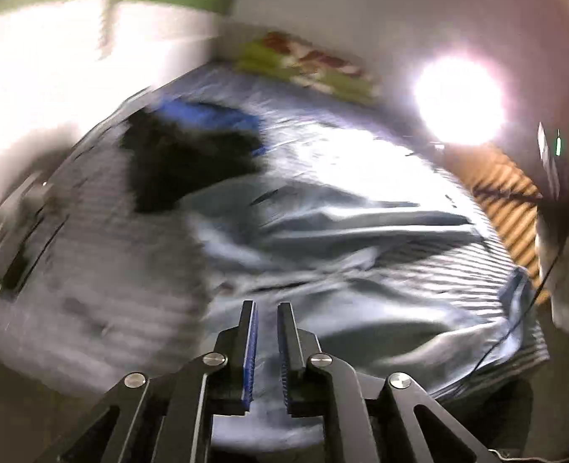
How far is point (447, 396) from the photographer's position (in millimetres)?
287

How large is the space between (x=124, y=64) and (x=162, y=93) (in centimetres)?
26.5

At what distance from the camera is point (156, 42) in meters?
0.718

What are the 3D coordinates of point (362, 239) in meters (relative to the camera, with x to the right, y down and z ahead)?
(0.157, 0.014, 0.503)

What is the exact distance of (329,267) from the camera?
0.432 meters

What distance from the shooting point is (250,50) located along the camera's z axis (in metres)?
1.302

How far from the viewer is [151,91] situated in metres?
0.839

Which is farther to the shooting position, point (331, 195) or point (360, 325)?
point (331, 195)

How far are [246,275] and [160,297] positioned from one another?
5.11 inches

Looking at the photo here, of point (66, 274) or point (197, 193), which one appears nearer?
point (66, 274)

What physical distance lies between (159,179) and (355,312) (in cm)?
38.1

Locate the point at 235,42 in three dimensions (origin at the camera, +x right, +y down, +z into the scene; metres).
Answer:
(-0.318, -1.343, 1.447)

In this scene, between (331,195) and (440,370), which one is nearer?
(440,370)

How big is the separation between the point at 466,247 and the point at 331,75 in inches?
51.00

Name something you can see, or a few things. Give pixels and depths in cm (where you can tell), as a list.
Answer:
- grey-and-white striped bed cover (131,315): 27.9 cm
- bright round lamp (458,101)
- light blue denim pants (328,240): 47.3 cm

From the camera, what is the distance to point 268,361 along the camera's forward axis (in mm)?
281

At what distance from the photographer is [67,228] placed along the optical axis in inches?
12.90

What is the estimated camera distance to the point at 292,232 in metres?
0.463
